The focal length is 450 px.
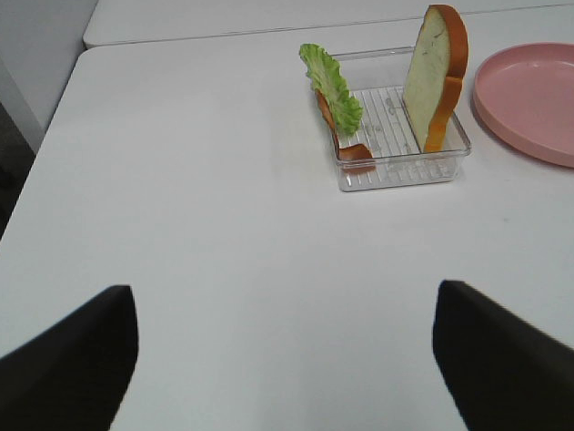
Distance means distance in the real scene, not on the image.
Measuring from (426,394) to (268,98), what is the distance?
389 mm

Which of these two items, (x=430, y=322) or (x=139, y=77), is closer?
(x=430, y=322)

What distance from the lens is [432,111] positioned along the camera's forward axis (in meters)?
0.458

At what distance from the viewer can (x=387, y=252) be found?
423 millimetres

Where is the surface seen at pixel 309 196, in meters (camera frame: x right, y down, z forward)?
(0.024, -0.020, 0.471)

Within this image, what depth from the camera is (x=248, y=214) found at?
1.506ft

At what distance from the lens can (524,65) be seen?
57.8cm

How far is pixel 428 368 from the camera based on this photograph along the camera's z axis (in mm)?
354

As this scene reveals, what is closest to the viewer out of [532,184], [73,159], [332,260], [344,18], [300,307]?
[300,307]

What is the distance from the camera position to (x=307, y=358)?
36.3 centimetres

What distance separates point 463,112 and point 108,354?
1.749 ft

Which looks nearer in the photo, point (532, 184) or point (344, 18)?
point (532, 184)

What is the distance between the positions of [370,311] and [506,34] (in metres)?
0.495

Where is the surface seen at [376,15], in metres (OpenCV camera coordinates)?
(0.140, -0.314, 0.697)

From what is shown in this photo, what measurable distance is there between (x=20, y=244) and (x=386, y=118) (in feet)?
1.383

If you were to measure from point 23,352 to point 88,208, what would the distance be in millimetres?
421

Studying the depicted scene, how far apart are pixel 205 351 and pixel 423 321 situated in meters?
0.181

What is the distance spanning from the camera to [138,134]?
544 mm

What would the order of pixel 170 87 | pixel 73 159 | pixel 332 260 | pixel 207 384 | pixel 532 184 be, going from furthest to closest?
pixel 170 87
pixel 73 159
pixel 532 184
pixel 332 260
pixel 207 384

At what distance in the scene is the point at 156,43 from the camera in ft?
2.211

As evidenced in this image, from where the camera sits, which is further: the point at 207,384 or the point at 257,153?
the point at 257,153

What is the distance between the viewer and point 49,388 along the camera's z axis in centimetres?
7.9

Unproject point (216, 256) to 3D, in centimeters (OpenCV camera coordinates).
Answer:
(-6.7, 3.9, 42.8)
